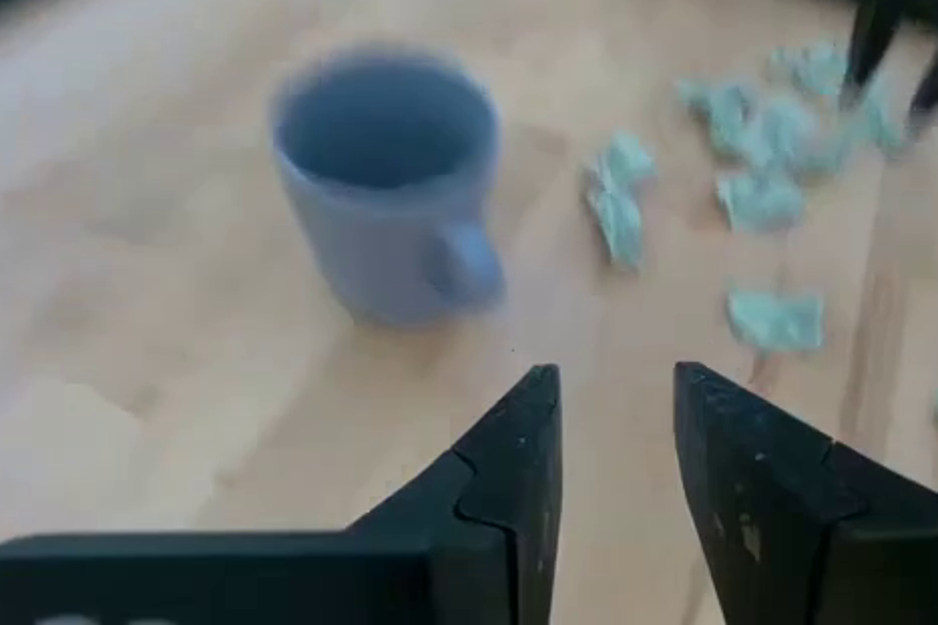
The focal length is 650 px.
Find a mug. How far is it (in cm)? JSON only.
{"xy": [388, 119], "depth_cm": 29.3}
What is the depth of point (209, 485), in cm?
25.7
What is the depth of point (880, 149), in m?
0.44
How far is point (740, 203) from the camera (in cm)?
38.7
